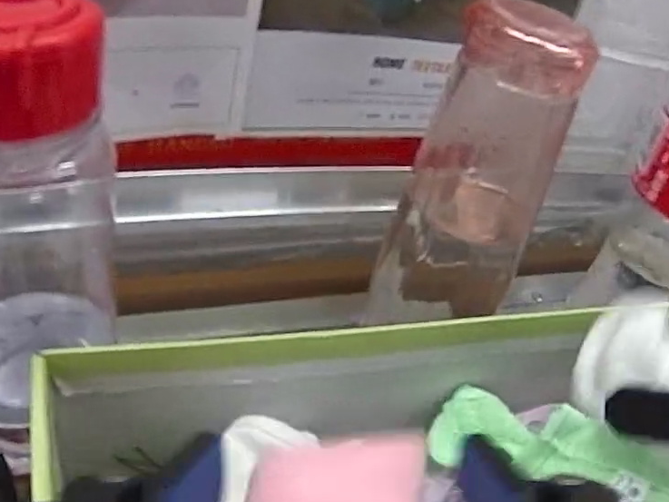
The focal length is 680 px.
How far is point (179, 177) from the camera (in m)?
0.269
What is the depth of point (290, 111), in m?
0.339
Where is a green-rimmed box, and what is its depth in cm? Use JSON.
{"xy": [245, 356], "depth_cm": 22.7}
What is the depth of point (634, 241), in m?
0.336
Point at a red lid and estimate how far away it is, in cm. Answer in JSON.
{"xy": [14, 75], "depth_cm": 14.9}
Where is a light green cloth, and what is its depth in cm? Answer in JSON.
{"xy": [555, 441], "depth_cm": 23.8}
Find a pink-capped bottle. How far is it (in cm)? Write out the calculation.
Pixel: (491, 159)
Opposite edges: (417, 150), (545, 196)
Span in the image = sqrt((545 - 417)^2 + (196 - 150)^2) = 136 px
Real span ≈ 5.6 cm
Depth = focal length * real span / span in the image = 680 * 5.6 / 136 = 28.0 cm
